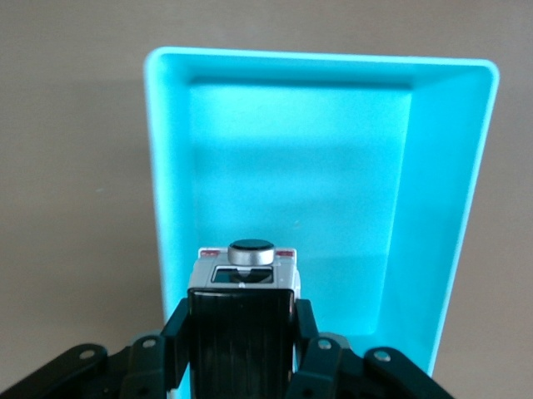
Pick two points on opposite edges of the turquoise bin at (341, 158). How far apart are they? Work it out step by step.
True size: about 24.5 cm
Opposite edges: (152, 151), (467, 219)
Apparent size = sqrt((467 - 152)^2 + (219 - 151)^2) = 322 px
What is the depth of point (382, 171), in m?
0.341
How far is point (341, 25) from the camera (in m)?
0.298
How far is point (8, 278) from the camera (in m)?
0.346
